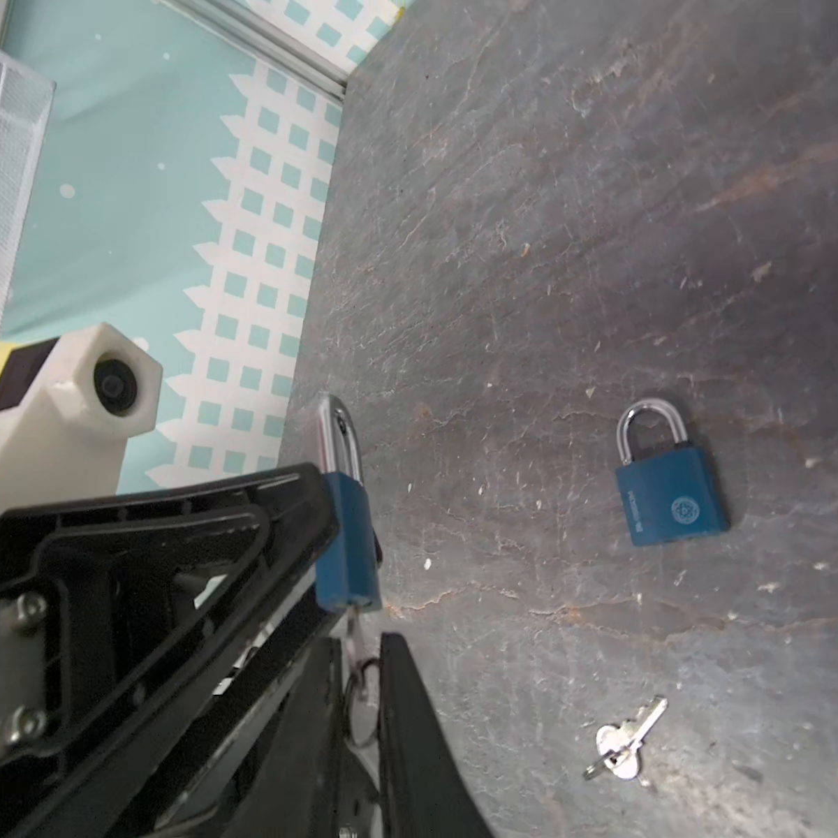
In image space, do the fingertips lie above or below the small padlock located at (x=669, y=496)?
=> The fingertips appear below the small padlock located at (x=669, y=496) in the photo.
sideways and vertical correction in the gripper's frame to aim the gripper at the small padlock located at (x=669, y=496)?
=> You'd move 137 millimeters right and 40 millimeters down.
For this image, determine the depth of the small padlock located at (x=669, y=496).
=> Roughly 206 millimeters from the viewpoint.
